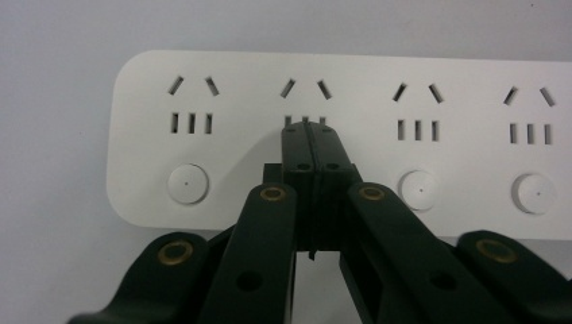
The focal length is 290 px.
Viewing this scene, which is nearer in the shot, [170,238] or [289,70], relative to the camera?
[170,238]

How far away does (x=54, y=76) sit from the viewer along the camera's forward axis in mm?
143

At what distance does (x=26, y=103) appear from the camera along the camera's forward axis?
142mm

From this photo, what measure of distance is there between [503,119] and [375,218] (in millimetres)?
80

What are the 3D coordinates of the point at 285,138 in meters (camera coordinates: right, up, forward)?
(0.000, 0.008, 0.092)

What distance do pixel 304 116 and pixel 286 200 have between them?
0.05 meters

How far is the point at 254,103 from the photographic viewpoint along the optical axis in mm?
111

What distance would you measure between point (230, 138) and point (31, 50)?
120mm

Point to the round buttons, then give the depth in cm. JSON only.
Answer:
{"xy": [188, 184], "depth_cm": 10.7}

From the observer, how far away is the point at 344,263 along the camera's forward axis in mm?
83

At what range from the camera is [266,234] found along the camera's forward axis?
0.06 meters

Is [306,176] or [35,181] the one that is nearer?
[306,176]

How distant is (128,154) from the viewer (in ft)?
0.36

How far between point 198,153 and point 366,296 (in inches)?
2.91

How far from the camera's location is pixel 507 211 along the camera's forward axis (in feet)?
0.35

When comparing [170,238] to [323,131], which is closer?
[170,238]

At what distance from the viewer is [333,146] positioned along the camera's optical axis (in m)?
0.09

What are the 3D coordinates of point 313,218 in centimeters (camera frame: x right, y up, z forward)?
(0.8, -1.6, 8.2)
